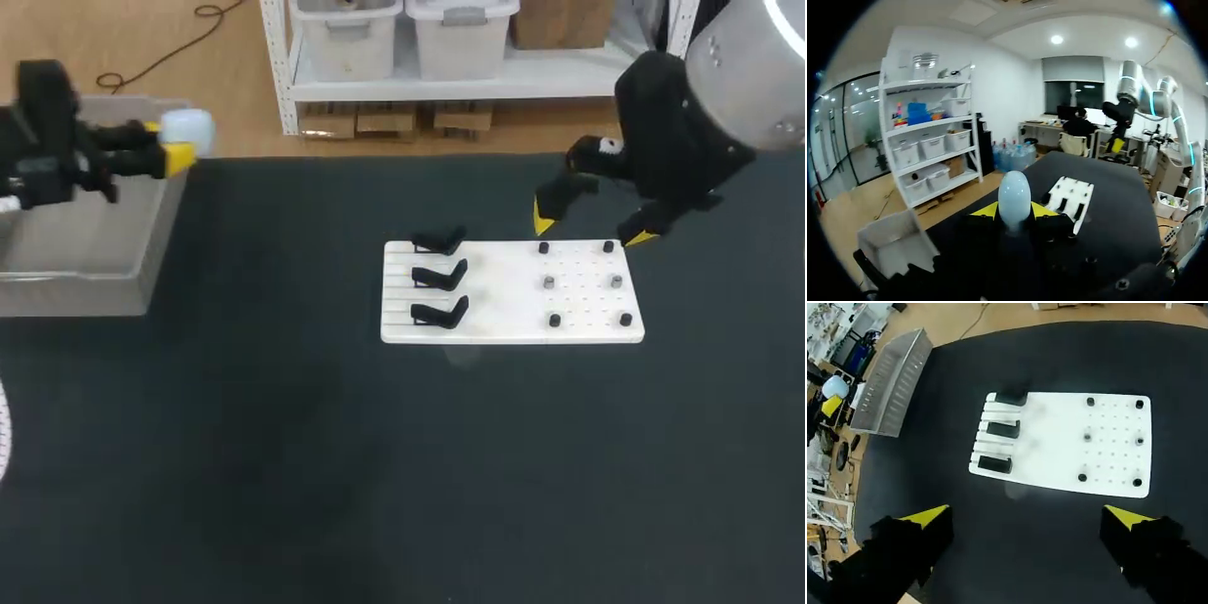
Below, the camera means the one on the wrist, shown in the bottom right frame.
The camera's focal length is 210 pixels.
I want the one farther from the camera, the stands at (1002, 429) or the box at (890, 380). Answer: box
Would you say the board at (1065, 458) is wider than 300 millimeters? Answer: No.
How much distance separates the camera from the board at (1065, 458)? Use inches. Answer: 12.1
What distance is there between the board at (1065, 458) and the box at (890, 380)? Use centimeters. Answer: 68.2
